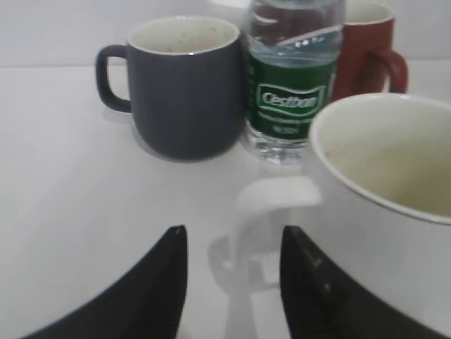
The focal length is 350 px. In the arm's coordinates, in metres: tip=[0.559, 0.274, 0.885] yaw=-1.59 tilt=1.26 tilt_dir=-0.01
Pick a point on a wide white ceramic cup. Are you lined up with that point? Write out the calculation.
Wide white ceramic cup: at (384, 183)
Going straight down, the gripper lands at: (231, 335)
Error right in the image ≈ 0.083 m
Error up in the image ≈ 0.066 m
Image right, in the arm's axes = (cos(yaw), sin(yaw)) = (cos(-1.59), sin(-1.59)) = (-0.019, -1.000)
Image up, in the arm's axes = (-sin(yaw), cos(yaw)) = (1.000, -0.019)
Move = error right × image right + error up × image up = 0.083 × (-0.019, -1.000) + 0.066 × (1.000, -0.019) = (0.064, -0.084) m
Goal = tip + move = (0.559, 0.274) + (0.064, -0.084) = (0.623, 0.190) m
Length of the move = √(0.064² + (-0.084)²) = 0.106 m
Lined up (within 0.02 m)? 0.106 ≥ 0.02, so no
